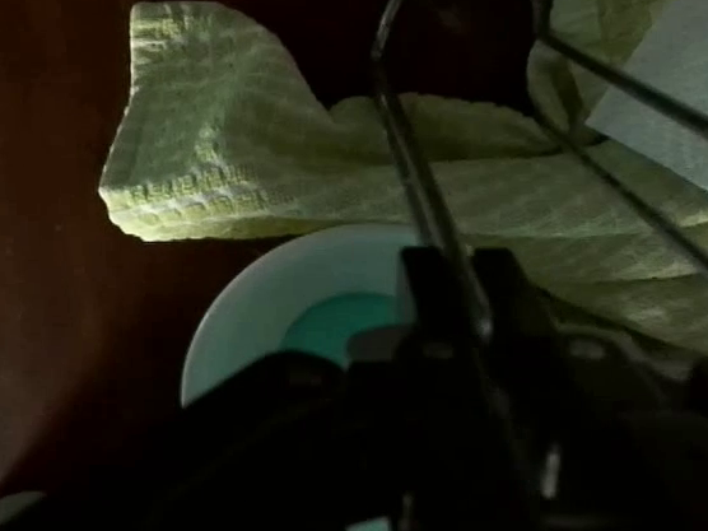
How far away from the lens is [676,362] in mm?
394

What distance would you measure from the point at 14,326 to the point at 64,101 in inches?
4.13

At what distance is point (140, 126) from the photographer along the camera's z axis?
0.344m

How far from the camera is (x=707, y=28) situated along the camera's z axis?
31.6 centimetres

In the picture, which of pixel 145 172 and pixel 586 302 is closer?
pixel 145 172

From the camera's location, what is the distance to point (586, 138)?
0.369 metres

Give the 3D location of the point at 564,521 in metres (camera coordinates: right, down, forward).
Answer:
(0.022, 0.026, 0.100)

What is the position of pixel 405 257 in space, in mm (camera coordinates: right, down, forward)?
(9, -1, 166)

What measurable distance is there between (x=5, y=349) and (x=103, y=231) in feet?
0.239

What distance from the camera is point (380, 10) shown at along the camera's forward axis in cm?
36.5

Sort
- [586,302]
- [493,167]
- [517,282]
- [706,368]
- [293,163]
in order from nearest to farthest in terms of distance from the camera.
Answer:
[706,368], [517,282], [293,163], [493,167], [586,302]

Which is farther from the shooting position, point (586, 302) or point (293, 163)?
point (586, 302)

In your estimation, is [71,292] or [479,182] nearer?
[479,182]

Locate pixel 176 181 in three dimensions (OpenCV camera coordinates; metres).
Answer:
(-0.062, -0.029, 0.318)

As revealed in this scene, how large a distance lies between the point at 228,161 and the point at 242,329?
7.3 cm

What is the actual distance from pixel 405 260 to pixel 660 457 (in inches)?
2.84

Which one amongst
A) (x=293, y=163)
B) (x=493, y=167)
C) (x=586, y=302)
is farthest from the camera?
(x=586, y=302)

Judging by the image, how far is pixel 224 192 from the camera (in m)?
0.313

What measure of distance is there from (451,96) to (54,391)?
219 mm

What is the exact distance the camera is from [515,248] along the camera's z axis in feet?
1.191

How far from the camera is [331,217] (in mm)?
321

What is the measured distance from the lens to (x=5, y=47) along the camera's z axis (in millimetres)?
356

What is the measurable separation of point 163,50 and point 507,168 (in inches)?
5.46
